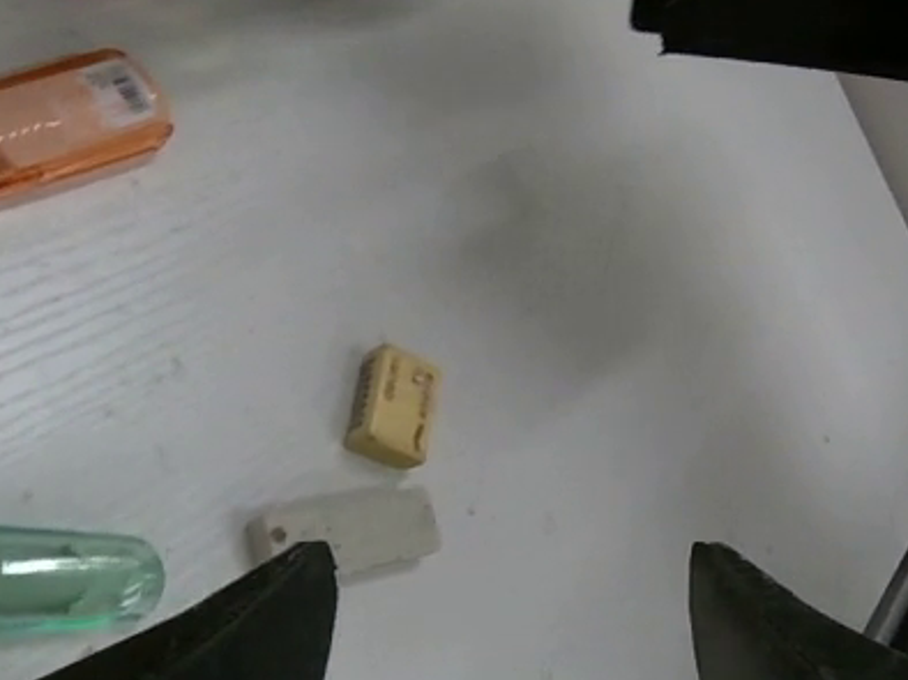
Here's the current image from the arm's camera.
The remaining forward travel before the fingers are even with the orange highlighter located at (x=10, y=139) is 11.2 centimeters.
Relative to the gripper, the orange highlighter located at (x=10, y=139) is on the left.
